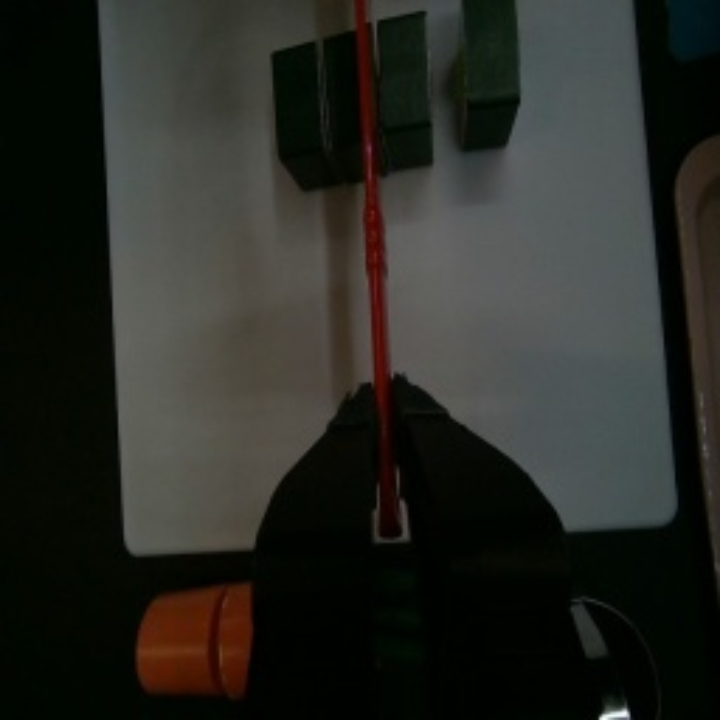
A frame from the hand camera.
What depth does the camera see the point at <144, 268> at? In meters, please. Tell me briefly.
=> Somewhere near 0.243 m.
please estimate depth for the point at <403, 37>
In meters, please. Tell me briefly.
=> It's 0.186 m away.
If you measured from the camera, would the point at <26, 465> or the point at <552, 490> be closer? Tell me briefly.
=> the point at <552, 490>
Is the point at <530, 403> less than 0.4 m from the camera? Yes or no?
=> Yes
